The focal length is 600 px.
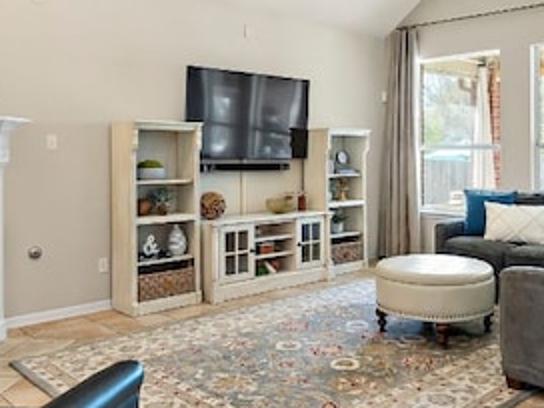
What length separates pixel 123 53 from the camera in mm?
4760

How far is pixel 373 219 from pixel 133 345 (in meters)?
3.46

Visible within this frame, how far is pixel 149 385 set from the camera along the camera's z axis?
3250 mm

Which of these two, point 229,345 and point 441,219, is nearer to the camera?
point 229,345

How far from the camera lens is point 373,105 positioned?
6.58 metres

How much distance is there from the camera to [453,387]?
3033mm

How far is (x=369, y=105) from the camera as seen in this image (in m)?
6.54

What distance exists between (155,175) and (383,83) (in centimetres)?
307

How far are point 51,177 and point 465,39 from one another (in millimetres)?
4081

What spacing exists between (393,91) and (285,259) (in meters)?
2.32

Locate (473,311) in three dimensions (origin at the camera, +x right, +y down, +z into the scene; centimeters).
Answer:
(122, 64, 357)

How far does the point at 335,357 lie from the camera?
11.6 feet

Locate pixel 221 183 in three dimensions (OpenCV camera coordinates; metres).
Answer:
(-0.43, -0.20, 5.40)

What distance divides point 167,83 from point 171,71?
0.11 metres

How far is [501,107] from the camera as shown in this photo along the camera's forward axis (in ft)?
18.7

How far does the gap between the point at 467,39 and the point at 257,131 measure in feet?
7.87

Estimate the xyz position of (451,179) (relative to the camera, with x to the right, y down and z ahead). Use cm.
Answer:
(198, -28, 640)

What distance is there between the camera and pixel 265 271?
532 cm

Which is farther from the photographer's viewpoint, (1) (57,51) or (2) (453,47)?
(2) (453,47)

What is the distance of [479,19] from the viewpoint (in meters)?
5.72

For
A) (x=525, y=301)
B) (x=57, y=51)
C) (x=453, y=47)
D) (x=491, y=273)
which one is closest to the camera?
(x=525, y=301)

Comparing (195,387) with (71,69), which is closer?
(195,387)

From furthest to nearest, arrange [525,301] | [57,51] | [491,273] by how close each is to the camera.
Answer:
[57,51]
[491,273]
[525,301]
